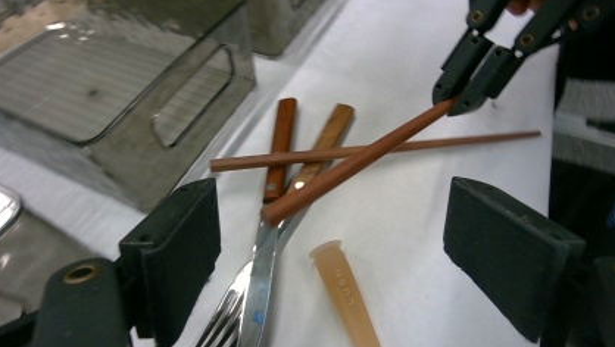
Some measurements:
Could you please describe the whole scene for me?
A knife and a fork with wooden handles lie on a white surface, beside a pale beige plastic piece with raised lettering. Two thin reddish-brown sticks cross above them, one of them held by a dark gripper at the top right. See-through containers stand at the upper left, and black gripper fingers reach in from the left and right.
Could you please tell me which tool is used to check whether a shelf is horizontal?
A spirit level
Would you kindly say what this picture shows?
It shows a robot workspace with wooden-handled cutlery, thin reddish-brown sticks and clear containers on a white surface.
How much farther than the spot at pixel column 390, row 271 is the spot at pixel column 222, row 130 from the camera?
0.067 m.
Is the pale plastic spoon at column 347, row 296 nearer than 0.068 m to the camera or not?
No.
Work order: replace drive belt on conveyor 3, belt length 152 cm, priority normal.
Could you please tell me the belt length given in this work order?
152 cm
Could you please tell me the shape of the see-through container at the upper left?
Rectangular and box-like
